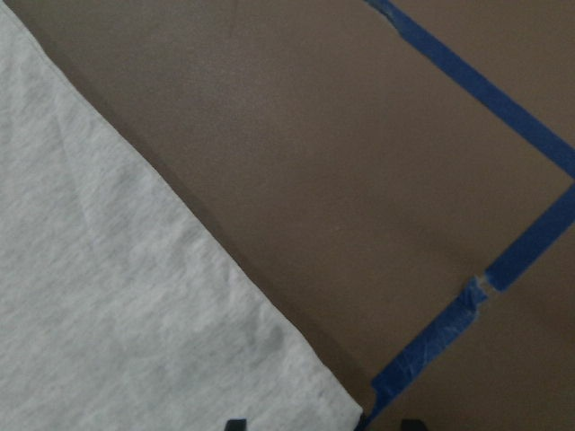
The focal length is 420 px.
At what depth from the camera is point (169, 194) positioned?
0.598ft

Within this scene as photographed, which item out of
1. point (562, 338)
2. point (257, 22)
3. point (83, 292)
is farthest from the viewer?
point (257, 22)

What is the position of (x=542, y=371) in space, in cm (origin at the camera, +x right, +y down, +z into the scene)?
(9.0, 5.6, 14.7)

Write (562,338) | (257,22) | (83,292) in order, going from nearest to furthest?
1. (562,338)
2. (83,292)
3. (257,22)

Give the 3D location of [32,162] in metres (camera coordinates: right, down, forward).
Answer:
(-0.120, -0.024, 0.194)

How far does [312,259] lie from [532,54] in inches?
5.03

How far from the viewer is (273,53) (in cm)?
19.3

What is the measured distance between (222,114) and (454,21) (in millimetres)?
111

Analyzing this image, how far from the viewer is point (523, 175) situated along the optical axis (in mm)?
165

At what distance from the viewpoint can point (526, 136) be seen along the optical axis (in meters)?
0.17

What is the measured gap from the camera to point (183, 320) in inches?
6.60

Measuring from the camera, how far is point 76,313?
0.572ft

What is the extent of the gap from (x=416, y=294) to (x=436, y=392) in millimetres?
35

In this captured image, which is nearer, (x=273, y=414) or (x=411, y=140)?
(x=273, y=414)

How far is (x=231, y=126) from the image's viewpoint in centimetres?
18.7

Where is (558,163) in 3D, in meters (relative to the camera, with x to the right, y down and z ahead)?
(0.107, -0.020, 0.164)

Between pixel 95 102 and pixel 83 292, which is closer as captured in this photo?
pixel 83 292

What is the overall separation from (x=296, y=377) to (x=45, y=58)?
194mm

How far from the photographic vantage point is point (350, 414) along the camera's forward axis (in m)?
0.15

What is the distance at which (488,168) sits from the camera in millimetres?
167

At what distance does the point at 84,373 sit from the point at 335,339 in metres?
0.10

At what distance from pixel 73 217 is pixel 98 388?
0.241 ft

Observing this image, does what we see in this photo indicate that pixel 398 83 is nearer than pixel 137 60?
Yes
